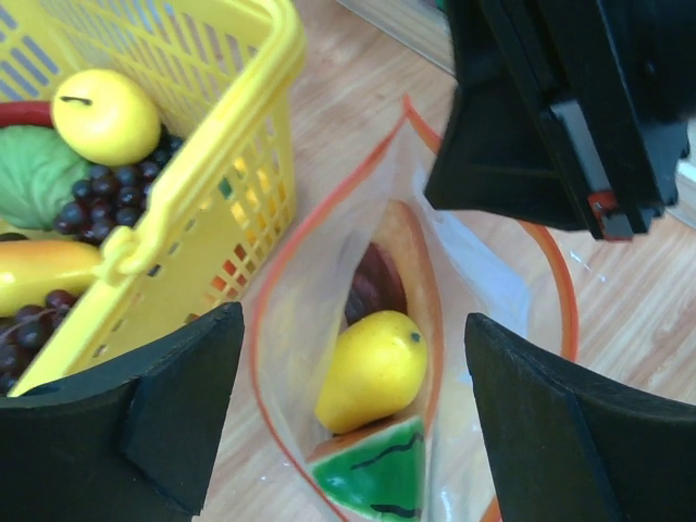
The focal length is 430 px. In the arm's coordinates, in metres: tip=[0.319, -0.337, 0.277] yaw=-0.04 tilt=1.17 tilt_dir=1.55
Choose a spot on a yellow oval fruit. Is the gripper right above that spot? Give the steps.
Yellow oval fruit: at (375, 374)
Spot straight below the gripper: (365, 354)
Error right in the image ≈ 0.008 m
Error up in the image ≈ -0.013 m
Image right, in the arm's axes = (cos(yaw), sin(yaw)) = (cos(-0.04), sin(-0.04)) = (0.999, -0.040)
Image up, in the arm's axes = (-sin(yaw), cos(yaw)) = (0.040, 0.999)
Move = error right * image right + error up * image up = 0.008 * (0.999, -0.040) + (-0.013) * (0.040, 0.999) = (0.007, -0.013) m
Target = tip + move = (0.319, -0.337) + (0.007, -0.013) = (0.326, -0.350) m
Distance to move = sqrt(0.007^2 + (-0.013)^2) = 0.015 m
Lined up (within 0.02 m)? 0.015 < 0.02, so yes
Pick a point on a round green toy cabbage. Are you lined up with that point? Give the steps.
Round green toy cabbage: at (39, 168)
Spot straight below the gripper: (365, 354)
Error right in the image ≈ -0.278 m
Error up in the image ≈ 0.153 m
Image right, in the arm's axes = (cos(yaw), sin(yaw)) = (cos(-0.04), sin(-0.04)) = (0.999, -0.040)
Image up, in the arm's axes = (-sin(yaw), cos(yaw)) = (0.040, 0.999)
Move = error right * image right + error up * image up = -0.278 * (0.999, -0.040) + 0.153 * (0.040, 0.999) = (-0.272, 0.164) m
Target = tip + move = (0.319, -0.337) + (-0.272, 0.164) = (0.047, -0.173) m
Distance to move = sqrt((-0.272)^2 + 0.164^2) = 0.318 m
Lined up (within 0.02 m)? 0.318 >= 0.02, so no
